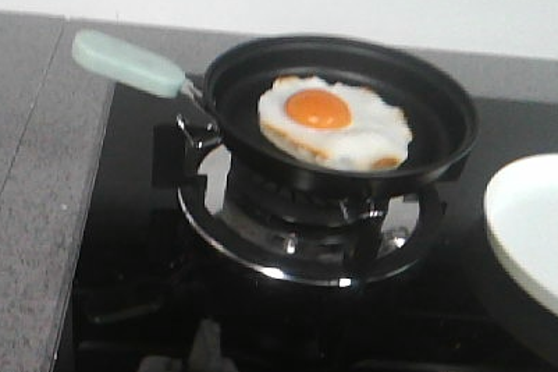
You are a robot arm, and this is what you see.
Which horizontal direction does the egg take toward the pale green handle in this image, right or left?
left
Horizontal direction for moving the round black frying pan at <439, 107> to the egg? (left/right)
left
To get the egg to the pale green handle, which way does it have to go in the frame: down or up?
up
